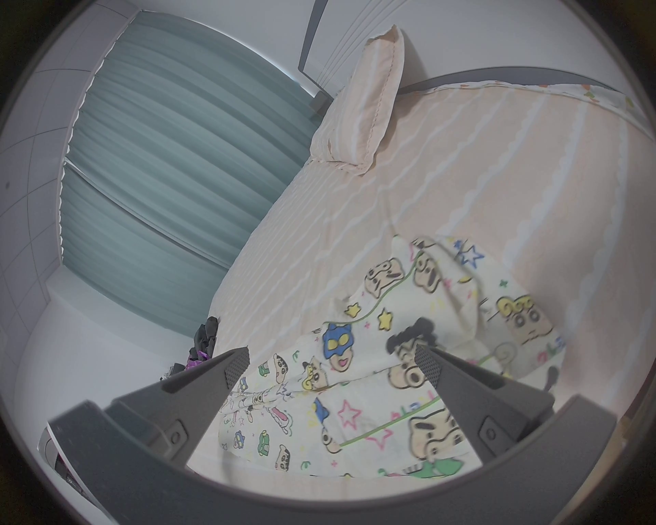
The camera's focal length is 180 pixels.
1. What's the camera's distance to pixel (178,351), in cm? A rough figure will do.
182cm.
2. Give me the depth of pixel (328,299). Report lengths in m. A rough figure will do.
0.27m.
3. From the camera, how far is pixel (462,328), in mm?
104mm.
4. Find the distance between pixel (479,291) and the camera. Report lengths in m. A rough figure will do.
0.12m.
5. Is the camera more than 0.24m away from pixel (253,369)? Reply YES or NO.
YES.
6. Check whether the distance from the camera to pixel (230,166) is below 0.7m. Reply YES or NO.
NO.
